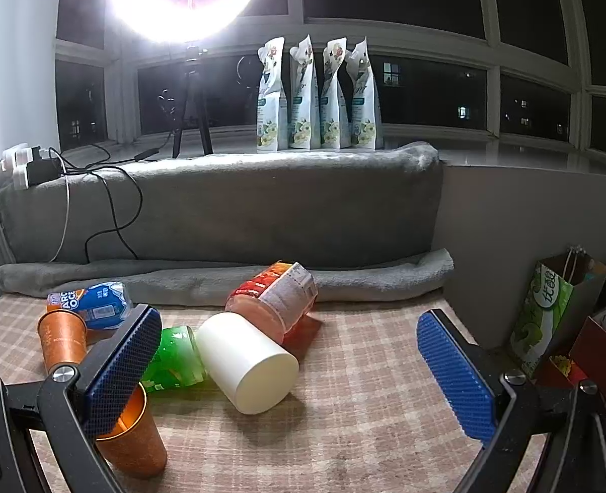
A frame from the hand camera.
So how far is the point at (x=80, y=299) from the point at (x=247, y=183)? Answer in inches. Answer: I'd say 11.3 inches.
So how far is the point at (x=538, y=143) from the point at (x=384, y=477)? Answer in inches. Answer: I'd say 63.3 inches.
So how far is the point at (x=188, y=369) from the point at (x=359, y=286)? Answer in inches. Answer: I'd say 9.7 inches.
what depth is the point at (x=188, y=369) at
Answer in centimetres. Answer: About 27.3 centimetres from the camera.
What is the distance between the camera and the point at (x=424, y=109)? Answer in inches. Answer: Somewhere near 44.5 inches.
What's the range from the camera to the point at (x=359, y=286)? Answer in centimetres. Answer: The camera is 41.7 centimetres from the point at (x=359, y=286).
